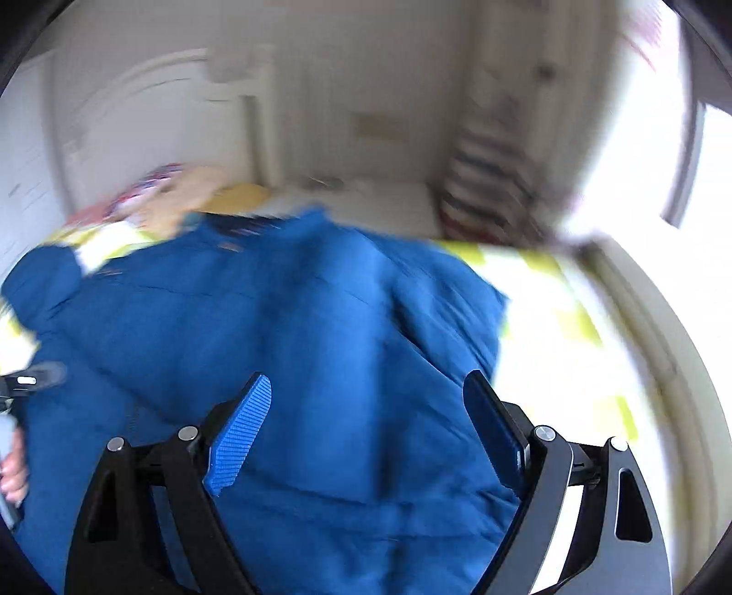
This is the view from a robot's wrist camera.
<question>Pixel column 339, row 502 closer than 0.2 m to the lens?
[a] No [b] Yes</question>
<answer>[b] Yes</answer>
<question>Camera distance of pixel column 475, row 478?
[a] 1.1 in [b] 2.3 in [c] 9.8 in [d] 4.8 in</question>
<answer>[d] 4.8 in</answer>
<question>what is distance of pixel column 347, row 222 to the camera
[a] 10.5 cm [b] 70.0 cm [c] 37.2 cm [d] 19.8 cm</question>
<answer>[b] 70.0 cm</answer>
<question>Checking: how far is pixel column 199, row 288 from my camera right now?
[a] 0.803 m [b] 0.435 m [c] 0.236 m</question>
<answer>[c] 0.236 m</answer>
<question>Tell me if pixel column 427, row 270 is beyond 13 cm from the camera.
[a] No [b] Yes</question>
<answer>[b] Yes</answer>
